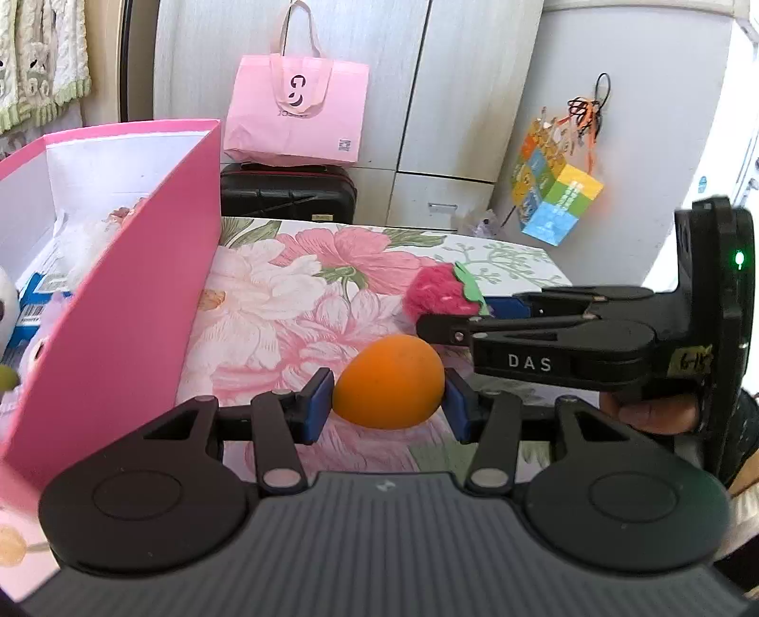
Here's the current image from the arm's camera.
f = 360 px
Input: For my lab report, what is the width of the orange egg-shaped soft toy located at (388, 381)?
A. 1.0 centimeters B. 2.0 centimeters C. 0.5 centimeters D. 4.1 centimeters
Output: D
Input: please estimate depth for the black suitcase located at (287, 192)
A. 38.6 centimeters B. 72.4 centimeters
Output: B
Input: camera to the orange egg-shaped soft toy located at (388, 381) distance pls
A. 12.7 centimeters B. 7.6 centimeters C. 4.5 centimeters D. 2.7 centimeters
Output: A
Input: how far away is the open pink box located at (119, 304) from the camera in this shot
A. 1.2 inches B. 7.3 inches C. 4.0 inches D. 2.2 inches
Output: C
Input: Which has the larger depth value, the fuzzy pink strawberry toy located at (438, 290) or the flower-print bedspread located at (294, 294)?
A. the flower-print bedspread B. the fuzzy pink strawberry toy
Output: A
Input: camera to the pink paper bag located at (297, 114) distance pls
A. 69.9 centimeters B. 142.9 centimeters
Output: A
